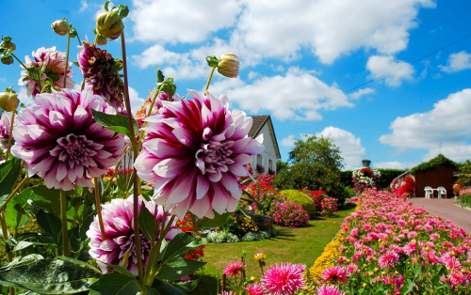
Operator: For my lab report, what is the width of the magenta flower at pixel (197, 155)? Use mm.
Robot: Maybe 152mm.
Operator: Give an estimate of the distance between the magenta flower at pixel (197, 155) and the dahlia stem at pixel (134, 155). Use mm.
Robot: About 79mm, straight-line.
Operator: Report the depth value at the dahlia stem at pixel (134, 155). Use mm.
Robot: The depth is 543mm.
